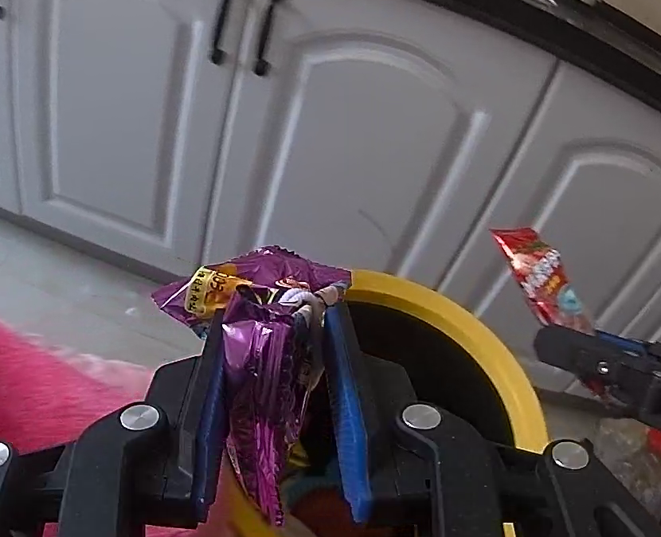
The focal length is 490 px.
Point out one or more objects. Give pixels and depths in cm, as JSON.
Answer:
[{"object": "red packet", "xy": [545, 280], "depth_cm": 23.3}, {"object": "yellow-rimmed bin", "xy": [482, 332], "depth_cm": 41.6}, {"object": "crumpled purple wrapper", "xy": [263, 364], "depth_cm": 10.6}]

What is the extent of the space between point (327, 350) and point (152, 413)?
1.74 inches

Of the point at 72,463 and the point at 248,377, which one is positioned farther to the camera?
the point at 248,377

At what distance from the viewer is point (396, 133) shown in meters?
0.639

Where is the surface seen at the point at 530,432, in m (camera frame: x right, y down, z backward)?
(0.161, 0.133, -0.354)

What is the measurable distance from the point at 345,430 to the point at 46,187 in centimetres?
91.0

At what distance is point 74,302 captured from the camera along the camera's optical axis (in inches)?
35.09

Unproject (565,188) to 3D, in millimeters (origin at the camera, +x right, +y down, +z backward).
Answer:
(345, -107, -652)

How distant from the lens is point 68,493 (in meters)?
0.060

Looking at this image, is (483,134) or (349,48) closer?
(349,48)

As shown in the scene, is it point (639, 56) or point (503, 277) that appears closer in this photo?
point (639, 56)

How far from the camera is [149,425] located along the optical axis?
3.06 inches

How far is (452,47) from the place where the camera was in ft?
1.797

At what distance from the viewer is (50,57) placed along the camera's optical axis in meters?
0.621

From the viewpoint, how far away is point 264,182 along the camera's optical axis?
0.723 meters

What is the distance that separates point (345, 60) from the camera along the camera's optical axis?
0.582 m

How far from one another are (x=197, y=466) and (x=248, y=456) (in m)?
0.032

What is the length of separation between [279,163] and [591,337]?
1.856 ft
